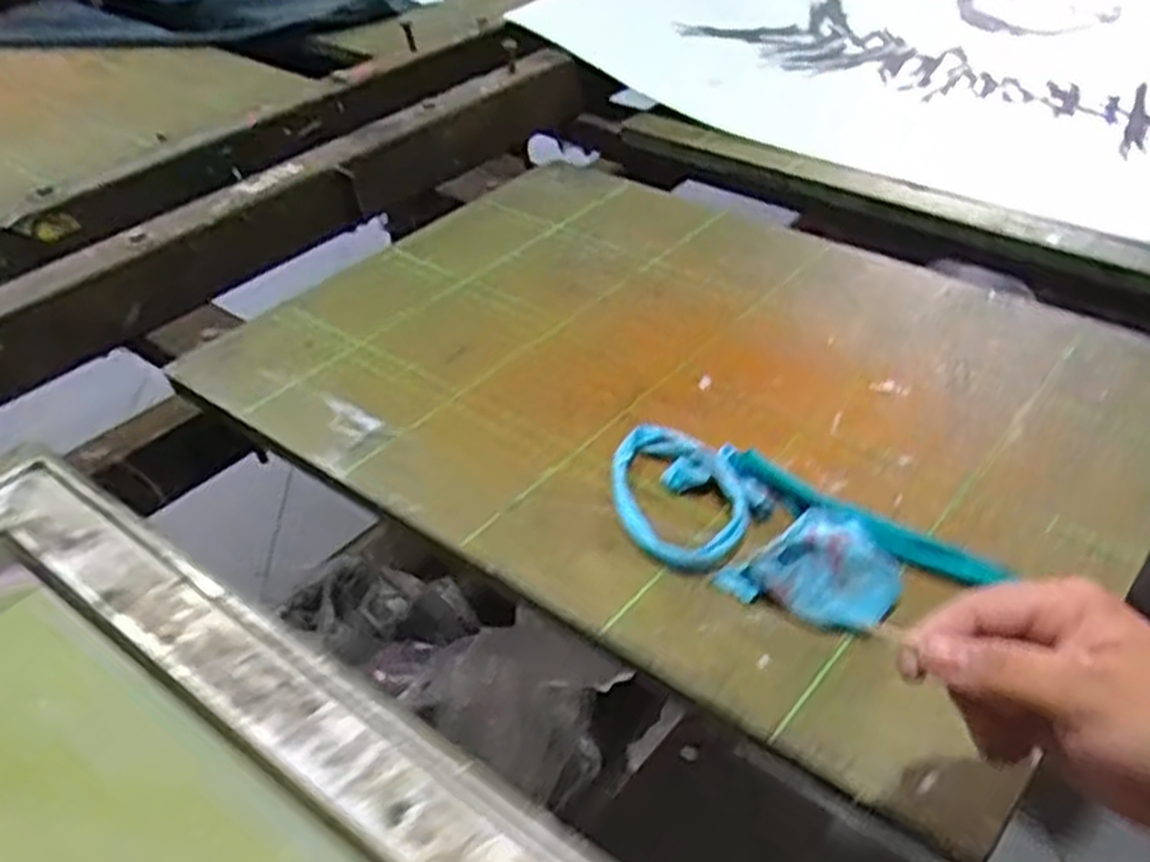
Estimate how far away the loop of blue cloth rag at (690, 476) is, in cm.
51.9
